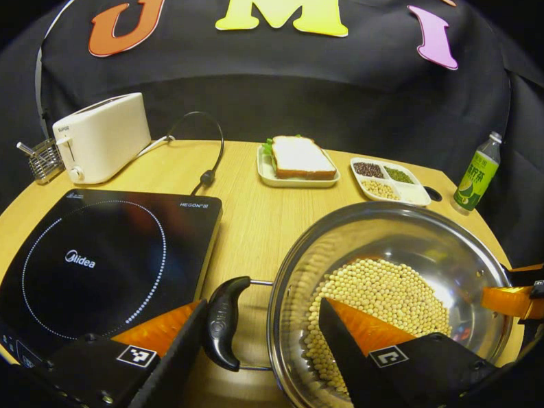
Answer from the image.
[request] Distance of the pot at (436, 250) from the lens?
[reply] 0.199 m
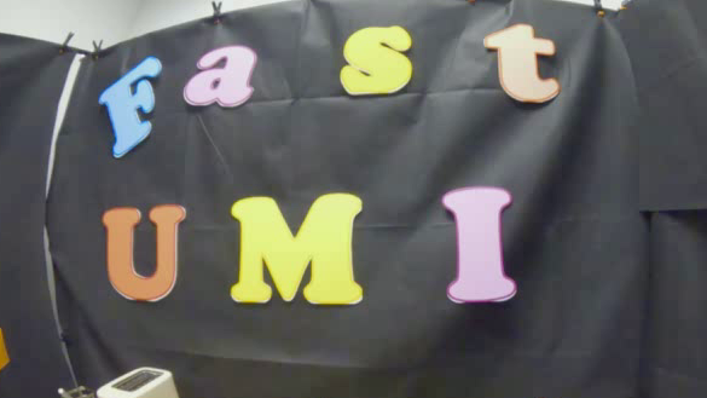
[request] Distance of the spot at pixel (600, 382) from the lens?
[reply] 0.741 m
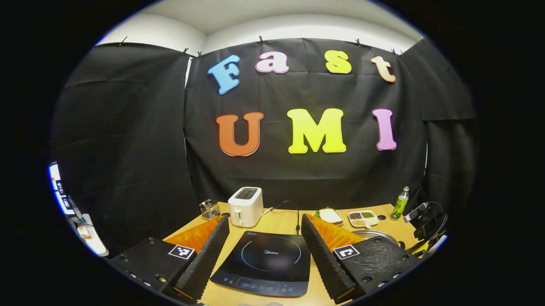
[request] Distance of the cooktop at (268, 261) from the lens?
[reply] 0.312 m
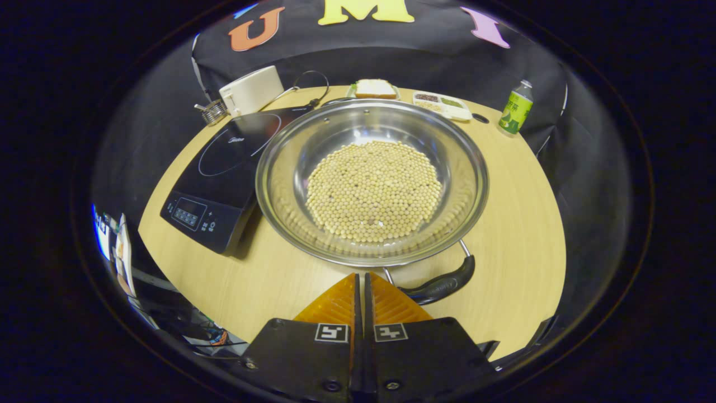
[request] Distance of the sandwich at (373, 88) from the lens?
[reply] 0.396 m
